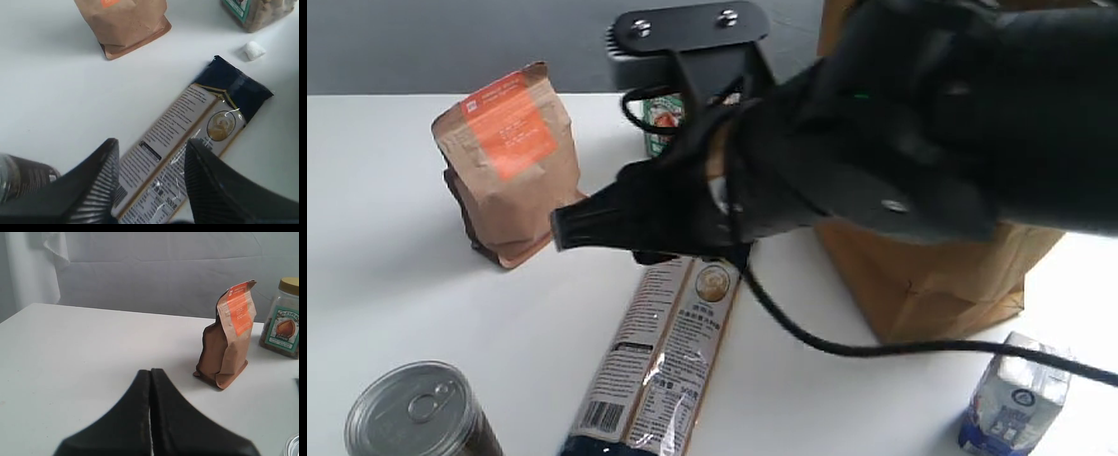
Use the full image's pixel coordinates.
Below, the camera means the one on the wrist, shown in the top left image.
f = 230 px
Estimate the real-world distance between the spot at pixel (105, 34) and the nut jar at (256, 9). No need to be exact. 23 cm or so.
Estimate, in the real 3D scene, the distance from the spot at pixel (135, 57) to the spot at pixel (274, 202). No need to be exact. About 35 cm, straight-line.
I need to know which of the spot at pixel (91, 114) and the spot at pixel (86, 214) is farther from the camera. It's the spot at pixel (91, 114).
